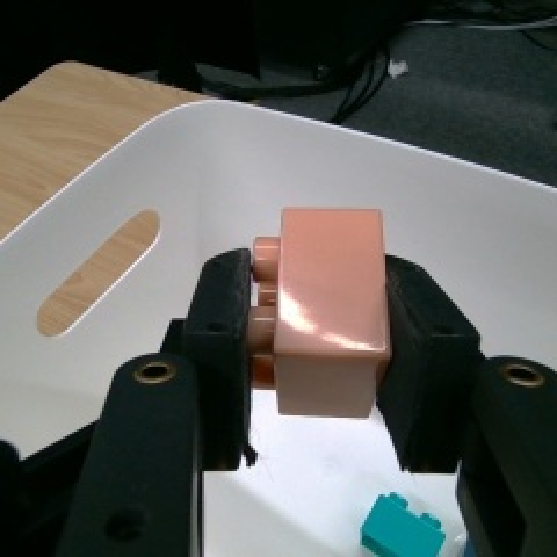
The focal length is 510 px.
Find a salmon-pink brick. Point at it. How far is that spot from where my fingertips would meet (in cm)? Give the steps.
Where the fingertips would meet: at (307, 307), depth ≈ 11.2 cm
Salmon-pink brick: at (333, 312), depth ≈ 9.3 cm
Forward = object depth - fingertip depth = 9.3 - 11.2 = -1.9 cm
Right of the fingertips ≈ 0.3 cm
Down from the fingertips ≈ 0.0 cm
Straight-line distance = √(forward² + right² + down²) = √((-1.9)² + 0.3² + 0.0²) = 1.9 cm
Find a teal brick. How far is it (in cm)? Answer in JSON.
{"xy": [402, 527], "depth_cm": 22.1}
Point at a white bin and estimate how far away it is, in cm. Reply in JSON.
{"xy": [544, 219], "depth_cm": 18.6}
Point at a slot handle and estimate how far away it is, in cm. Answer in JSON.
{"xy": [100, 270], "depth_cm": 39.3}
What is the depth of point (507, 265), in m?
0.210
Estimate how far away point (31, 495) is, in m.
0.063
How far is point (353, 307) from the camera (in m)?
0.093
